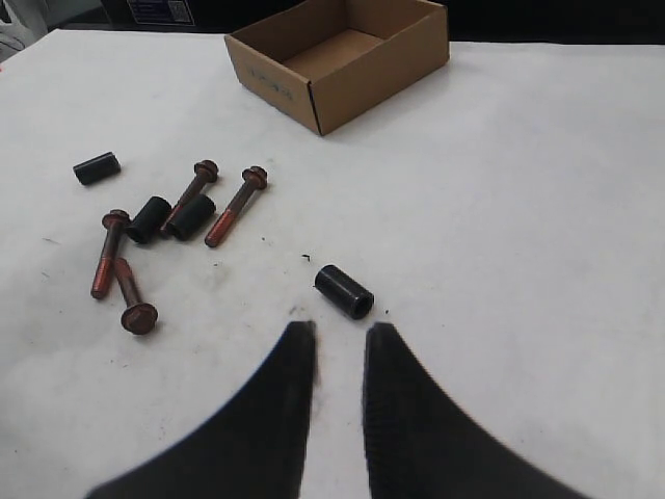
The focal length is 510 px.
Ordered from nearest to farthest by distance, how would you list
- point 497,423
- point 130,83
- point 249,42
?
point 497,423
point 249,42
point 130,83

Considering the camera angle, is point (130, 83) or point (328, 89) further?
point (130, 83)

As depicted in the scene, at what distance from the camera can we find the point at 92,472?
0.251 meters

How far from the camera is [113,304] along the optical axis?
1.089 ft

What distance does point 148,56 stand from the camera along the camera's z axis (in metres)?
0.630

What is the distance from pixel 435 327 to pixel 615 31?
0.379 meters

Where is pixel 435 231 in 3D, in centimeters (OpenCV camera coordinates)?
(6.2, 0.3, 32.4)

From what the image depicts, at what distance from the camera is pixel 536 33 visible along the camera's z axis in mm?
510

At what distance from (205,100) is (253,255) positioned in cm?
24.3

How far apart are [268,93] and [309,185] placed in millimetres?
134

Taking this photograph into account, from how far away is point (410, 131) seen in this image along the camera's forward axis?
409 millimetres

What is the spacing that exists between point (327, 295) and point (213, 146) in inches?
8.66

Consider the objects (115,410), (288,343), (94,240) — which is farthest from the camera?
(94,240)

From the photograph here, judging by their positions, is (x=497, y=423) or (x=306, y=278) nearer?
(x=497, y=423)

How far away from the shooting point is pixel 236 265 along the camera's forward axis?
13.26 inches

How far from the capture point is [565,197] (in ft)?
1.060

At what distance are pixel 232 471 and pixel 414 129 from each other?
37.0cm

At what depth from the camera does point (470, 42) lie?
19.71 inches

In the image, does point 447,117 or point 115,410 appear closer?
point 115,410

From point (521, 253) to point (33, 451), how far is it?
0.936ft

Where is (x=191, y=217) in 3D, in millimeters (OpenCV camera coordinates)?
(-104, -6, 362)

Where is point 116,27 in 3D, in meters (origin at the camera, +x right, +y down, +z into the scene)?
(-0.342, -0.308, 0.792)

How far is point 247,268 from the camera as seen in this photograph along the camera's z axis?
332mm
